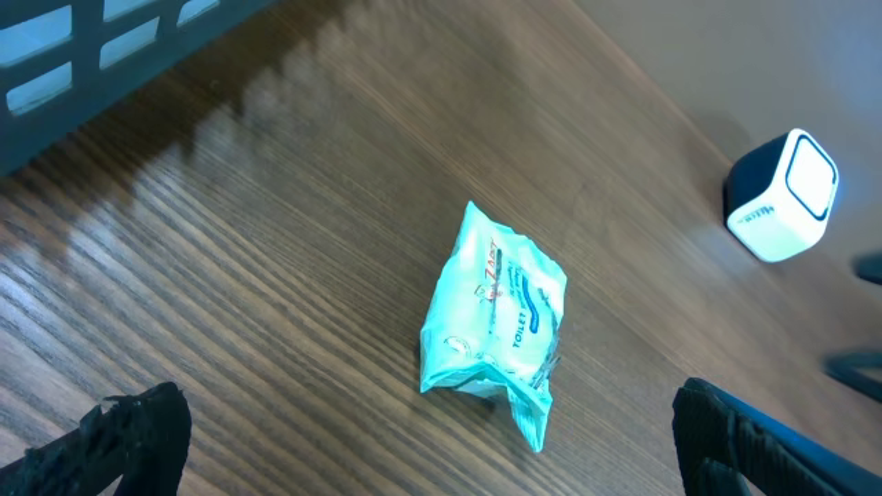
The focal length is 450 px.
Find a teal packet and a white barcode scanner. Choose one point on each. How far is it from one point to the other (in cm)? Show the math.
Teal packet: at (488, 335), depth ≈ 21.0 cm
White barcode scanner: at (782, 181), depth ≈ 45.9 cm
Offset across the image ≈ 34.9 cm
Depth offset = 45.9 − 21.0 = 24.9 cm
Straight-line distance = √(offset across the image² + depth offset²) = √(34.9² + 24.9²) = 42.9 cm
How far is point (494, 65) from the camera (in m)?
0.376
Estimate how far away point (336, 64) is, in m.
0.277
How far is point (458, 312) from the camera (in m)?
0.212
